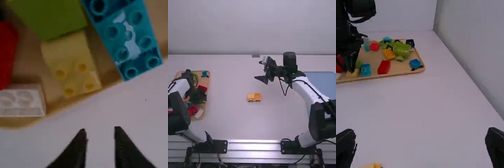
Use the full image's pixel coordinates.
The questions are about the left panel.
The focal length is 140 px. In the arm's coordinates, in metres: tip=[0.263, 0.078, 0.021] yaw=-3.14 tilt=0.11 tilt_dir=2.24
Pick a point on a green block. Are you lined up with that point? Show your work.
Green block: at (48, 17)
Going straight down, the gripper lands at: (97, 93)
Gap right in the picture ~ -0.028 m
Gap up in the picture ~ 0.072 m
Picture right, in the arm's axes = (cos(yaw), sin(yaw)) = (cos(-3.14), sin(-3.14)) = (-1.000, -0.002)
Picture up, in the arm's axes = (-sin(yaw), cos(yaw)) = (0.002, -1.000)
Move = gap right * picture right + gap up * picture up = -0.028 * (-1.000, -0.002) + 0.072 * (0.002, -1.000) = (0.028, -0.072) m
Goal = tip + move = (0.263, 0.078) + (0.028, -0.072) = (0.291, 0.006) m
Distance to move = sqrt(0.028**2 + (-0.072)**2) = 0.077 m
Lined up (within 0.02 m)? 0.077 >= 0.02, so no
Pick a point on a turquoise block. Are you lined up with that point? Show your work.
Turquoise block: at (125, 38)
Going straight down, the gripper lands at: (97, 93)
Gap right in the picture ~ 0.018 m
Gap up in the picture ~ 0.059 m
Picture right, in the arm's axes = (cos(yaw), sin(yaw)) = (cos(-3.14), sin(-3.14)) = (-1.000, -0.002)
Picture up, in the arm's axes = (-sin(yaw), cos(yaw)) = (0.002, -1.000)
Move = gap right * picture right + gap up * picture up = 0.018 * (-1.000, -0.002) + 0.059 * (0.002, -1.000) = (-0.018, -0.059) m
Goal = tip + move = (0.263, 0.078) + (-0.018, -0.059) = (0.245, 0.019) m
Distance to move = sqrt((-0.018)**2 + (-0.059)**2) = 0.062 m
Lined up (within 0.02 m)? 0.062 >= 0.02, so no
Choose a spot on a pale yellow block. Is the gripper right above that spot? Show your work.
Pale yellow block: at (71, 66)
Going straight down, the gripper lands at: (97, 93)
Gap right in the picture ~ -0.019 m
Gap up in the picture ~ 0.039 m
Picture right, in the arm's axes = (cos(yaw), sin(yaw)) = (cos(-3.14), sin(-3.14)) = (-1.000, -0.002)
Picture up, in the arm's axes = (-sin(yaw), cos(yaw)) = (0.002, -1.000)
Move = gap right * picture right + gap up * picture up = -0.019 * (-1.000, -0.002) + 0.039 * (0.002, -1.000) = (0.019, -0.039) m
Goal = tip + move = (0.263, 0.078) + (0.019, -0.039) = (0.282, 0.039) m
Distance to move = sqrt(0.019**2 + (-0.039)**2) = 0.043 m
Lined up (within 0.02 m)? 0.043 >= 0.02, so no
